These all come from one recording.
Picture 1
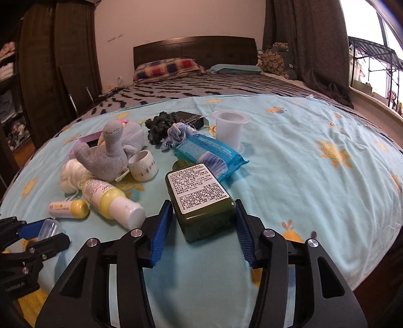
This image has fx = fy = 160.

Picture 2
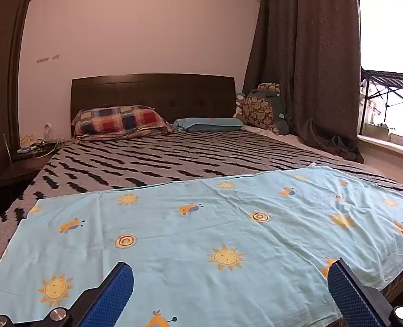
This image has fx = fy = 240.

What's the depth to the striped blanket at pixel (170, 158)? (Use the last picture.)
Looks like 42.1 in.

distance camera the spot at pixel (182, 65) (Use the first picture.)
About 47.5 in from the camera.

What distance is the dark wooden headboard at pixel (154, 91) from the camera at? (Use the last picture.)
About 77.7 in from the camera.

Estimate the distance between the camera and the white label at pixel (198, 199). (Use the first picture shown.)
4.1 in, roughly.

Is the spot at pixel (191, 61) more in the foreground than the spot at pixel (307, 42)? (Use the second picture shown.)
no

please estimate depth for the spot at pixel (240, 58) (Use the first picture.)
About 58.2 in.

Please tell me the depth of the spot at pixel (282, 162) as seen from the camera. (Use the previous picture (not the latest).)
It's roughly 6.4 in from the lens.

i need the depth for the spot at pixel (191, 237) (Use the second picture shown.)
Estimated at 17.1 in.

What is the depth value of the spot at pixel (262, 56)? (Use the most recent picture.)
It's 84.4 in away.

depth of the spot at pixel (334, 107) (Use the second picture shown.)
Close to 53.1 in.

